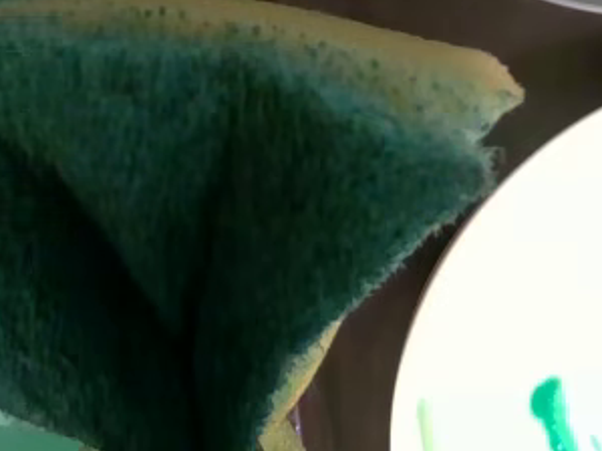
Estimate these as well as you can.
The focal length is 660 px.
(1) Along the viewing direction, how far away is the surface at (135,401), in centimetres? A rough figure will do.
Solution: I'd say 7 cm.
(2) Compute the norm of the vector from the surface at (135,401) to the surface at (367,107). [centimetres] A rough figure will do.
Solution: Somewhere around 4 cm.
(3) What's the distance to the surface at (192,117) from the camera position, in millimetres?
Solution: The depth is 63 mm.
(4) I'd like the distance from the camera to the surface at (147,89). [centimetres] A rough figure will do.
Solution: Approximately 6 cm.
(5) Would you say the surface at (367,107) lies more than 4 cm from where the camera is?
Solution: yes
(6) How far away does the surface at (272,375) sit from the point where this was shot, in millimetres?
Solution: 69 mm or so.
